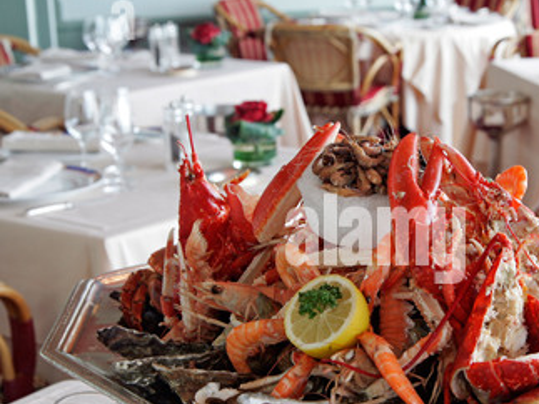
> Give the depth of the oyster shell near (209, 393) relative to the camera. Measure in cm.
111.6 centimeters
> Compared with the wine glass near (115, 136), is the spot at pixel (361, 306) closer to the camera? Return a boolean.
True
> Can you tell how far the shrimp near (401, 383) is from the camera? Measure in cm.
106.4 centimeters
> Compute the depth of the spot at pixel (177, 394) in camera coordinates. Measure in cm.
114.4 centimeters
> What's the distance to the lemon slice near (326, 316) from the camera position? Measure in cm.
108.9 centimeters
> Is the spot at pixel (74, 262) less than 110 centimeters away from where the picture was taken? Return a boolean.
False
